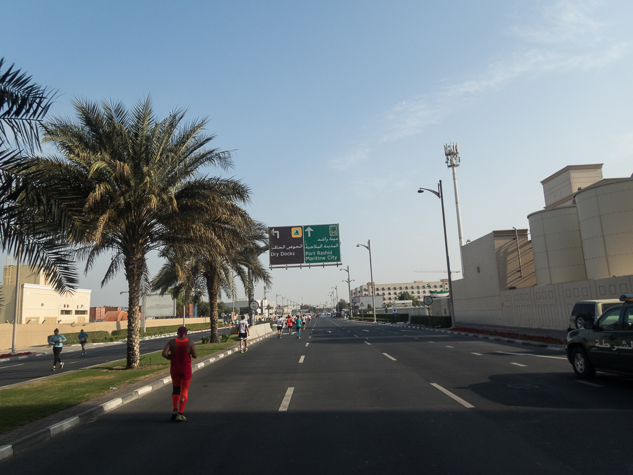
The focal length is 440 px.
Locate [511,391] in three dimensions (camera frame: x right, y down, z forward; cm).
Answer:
(396, 313, 902)

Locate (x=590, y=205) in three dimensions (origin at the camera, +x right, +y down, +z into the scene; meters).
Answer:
(16.15, -1.89, 26.17)

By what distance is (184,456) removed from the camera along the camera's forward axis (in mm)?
5688

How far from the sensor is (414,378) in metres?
11.3

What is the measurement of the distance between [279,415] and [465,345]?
14649mm

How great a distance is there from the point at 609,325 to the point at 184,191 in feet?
42.0

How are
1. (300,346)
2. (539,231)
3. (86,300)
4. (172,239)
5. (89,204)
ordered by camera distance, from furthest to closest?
(86,300) > (539,231) > (300,346) > (172,239) > (89,204)

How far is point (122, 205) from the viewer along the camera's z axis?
46.4 ft

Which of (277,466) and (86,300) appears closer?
(277,466)

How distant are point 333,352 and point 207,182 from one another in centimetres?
916

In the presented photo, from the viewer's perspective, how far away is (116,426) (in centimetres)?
754

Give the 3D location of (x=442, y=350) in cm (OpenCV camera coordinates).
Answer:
(517, 464, 1823)

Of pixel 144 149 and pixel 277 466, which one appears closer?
pixel 277 466

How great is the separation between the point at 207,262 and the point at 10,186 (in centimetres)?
1686

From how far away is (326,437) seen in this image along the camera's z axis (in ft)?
20.8

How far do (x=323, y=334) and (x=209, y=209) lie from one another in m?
22.8

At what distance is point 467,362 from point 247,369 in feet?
23.2

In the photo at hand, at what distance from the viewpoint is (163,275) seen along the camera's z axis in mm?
28797

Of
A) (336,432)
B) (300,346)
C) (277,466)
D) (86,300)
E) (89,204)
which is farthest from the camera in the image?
(86,300)

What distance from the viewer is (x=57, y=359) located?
18406mm

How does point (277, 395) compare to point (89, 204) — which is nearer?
point (277, 395)

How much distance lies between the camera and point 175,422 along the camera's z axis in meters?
7.59

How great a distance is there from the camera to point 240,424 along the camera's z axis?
23.9 feet
